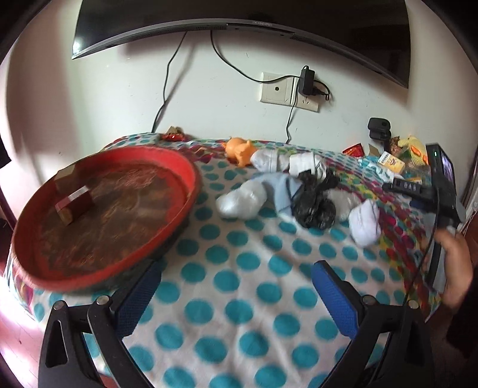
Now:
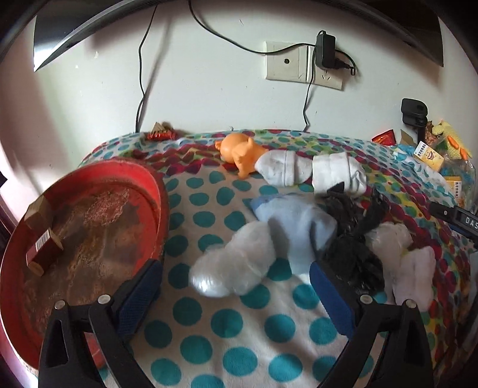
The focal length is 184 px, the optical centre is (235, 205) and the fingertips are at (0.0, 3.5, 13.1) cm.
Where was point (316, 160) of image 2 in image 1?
[292, 156]
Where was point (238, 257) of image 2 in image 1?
[246, 192]
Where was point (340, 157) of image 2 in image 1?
[308, 154]
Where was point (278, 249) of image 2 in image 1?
[268, 193]
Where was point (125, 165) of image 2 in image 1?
[154, 150]
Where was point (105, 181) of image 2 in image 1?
[131, 163]
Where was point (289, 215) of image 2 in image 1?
[274, 179]
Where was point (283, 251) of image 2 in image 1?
[271, 197]
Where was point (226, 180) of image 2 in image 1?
[230, 166]
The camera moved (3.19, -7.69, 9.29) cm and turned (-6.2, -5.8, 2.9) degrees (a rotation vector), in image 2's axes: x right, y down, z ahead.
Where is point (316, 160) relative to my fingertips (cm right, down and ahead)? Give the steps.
In image 1: (292, 156)
Lens distortion: small
With the camera's turn undone = (292, 156) rotated by (6.2, 5.8, -2.9) degrees = (312, 128)
Parallax in y = 128 − 160 = -32 px
Pixels from centre = 128 − 205 = -77 px
Depth = (focal length × move down − pixels from centre × move ahead) ÷ parallax = (184 × (-7.69) − (-77) × 9.29) ÷ (-32) = (-1414.96 − (-715.33)) ÷ (-32) = -699.63 ÷ (-32) = 21.9 cm
Right of the camera ≈ 10.6 cm
Down from the camera ≈ -6.1 cm
Offset = (right, down, depth) − fingertips = (10.6, -6.1, 21.9) − (0.0, 3.5, 13.1) = (10.6, -9.6, 8.8) cm
Is that point where the fingertips would close? no
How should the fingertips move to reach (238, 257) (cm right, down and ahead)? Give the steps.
In image 1: (246, 192)
Lens distortion: small
With the camera's turn undone = (246, 192) rotated by (6.2, 5.8, -2.9) degrees = (264, 170)
Parallax in y = 170 − 257 = -87 px
Pixels from centre = 170 − 205 = -35 px
Depth = (focal length × move down − pixels from centre × move ahead) ÷ parallax = (184 × (-7.69) − (-35) × 9.29) ÷ (-87) = (-1414.96 − (-325.15)) ÷ (-87) = -1089.81 ÷ (-87) = 12.5 cm
Right of the camera = (x − centre x) × depth ÷ focal length = (238 − 235) × 12.5 ÷ 184 = 0.2 cm
Down from the camera = (y − centre y) × depth ÷ focal length = (257 − 205) × 12.5 ÷ 184 = 3.5 cm
Offset = (right, down, depth) − fingertips = (0.2, 3.5, 12.5) − (0.0, 3.5, 13.1) = (0.2, 0.0, -0.6) cm
Is that point where the fingertips would close? yes
